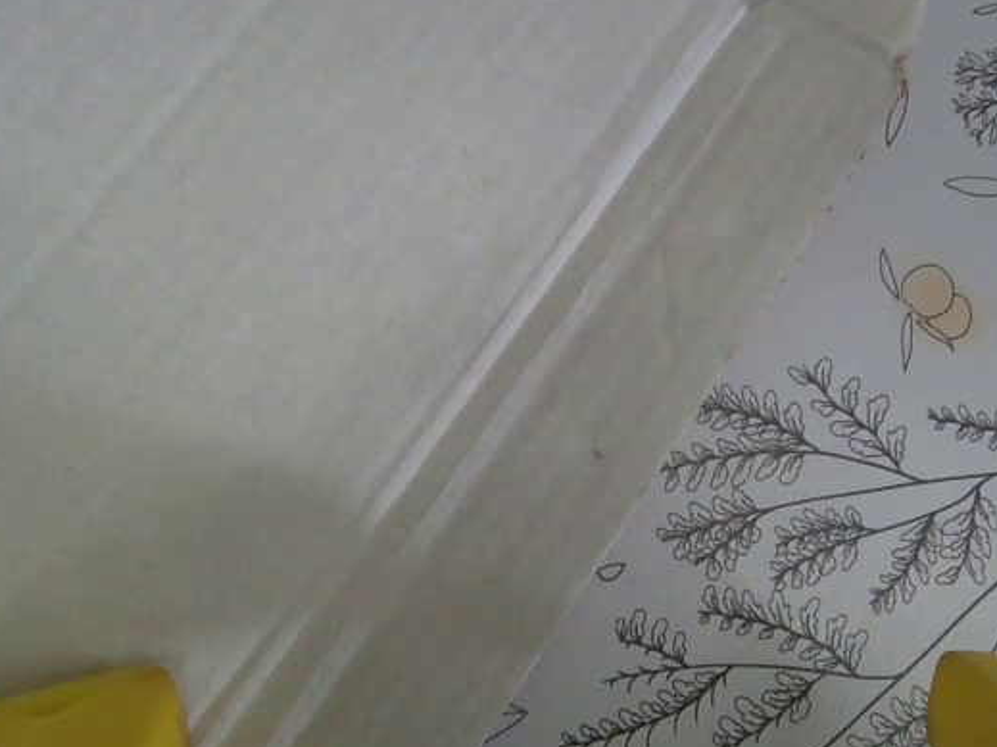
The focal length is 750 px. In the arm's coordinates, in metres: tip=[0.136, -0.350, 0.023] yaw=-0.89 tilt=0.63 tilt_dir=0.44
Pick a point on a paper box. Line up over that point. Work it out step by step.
Paper box: pixel (204, 306)
Where the gripper would land: (536, 680)
Gap right in the picture ≈ -0.046 m
Gap up in the picture ≈ 0.051 m
Picture right, in the arm's axes = (cos(yaw), sin(yaw)) = (cos(-0.89), sin(-0.89)) = (0.629, -0.777)
Picture up, in the arm's axes = (-sin(yaw), cos(yaw)) = (0.777, 0.629)
Move = gap right × picture right + gap up × picture up = -0.046 × (0.629, -0.777) + 0.051 × (0.777, 0.629) = (0.011, 0.068) m
New position = tip + move = (0.136, -0.350) + (0.011, 0.068) = (0.147, -0.282) m
Length of the move = √(0.011² + 0.068²) = 0.069 m
Lined up before the move (within 0.02 m)? 0.069 ≥ 0.02, so no
